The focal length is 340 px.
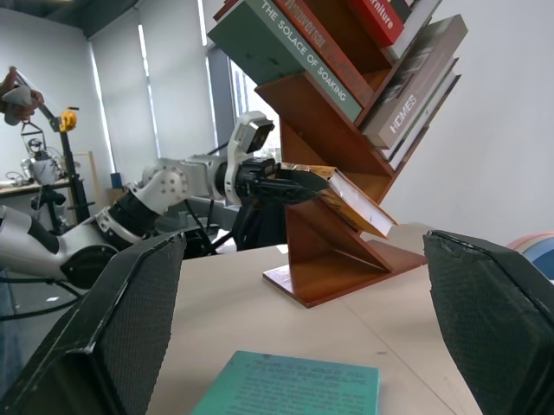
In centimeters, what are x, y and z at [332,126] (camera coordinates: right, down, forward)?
(8.2, -11.0, 46.4)

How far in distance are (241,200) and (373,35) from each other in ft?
0.85

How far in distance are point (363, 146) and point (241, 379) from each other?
32.0 cm

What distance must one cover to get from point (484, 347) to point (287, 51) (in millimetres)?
371

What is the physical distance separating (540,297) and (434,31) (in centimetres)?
50.0

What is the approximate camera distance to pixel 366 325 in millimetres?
386

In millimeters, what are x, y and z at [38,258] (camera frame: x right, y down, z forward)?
(-273, 60, 393)

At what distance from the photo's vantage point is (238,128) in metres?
0.41

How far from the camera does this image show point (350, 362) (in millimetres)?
317

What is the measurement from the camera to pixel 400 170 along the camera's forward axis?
497 mm

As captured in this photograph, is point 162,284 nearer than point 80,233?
Yes

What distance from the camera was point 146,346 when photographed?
7.2cm

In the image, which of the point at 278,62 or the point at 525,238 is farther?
the point at 278,62

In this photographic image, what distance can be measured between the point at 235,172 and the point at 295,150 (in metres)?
0.20

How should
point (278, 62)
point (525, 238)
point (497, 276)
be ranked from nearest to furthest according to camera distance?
1. point (497, 276)
2. point (525, 238)
3. point (278, 62)

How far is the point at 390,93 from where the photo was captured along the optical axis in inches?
17.90

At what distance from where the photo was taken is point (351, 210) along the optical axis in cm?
41.9

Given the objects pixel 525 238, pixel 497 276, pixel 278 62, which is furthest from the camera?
pixel 278 62

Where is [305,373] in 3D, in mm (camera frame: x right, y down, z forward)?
(28, 140, 285)

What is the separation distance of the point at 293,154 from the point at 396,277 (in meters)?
0.26

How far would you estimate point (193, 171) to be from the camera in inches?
17.61

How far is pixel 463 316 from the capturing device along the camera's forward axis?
79 mm

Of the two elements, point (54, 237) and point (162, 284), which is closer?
point (162, 284)
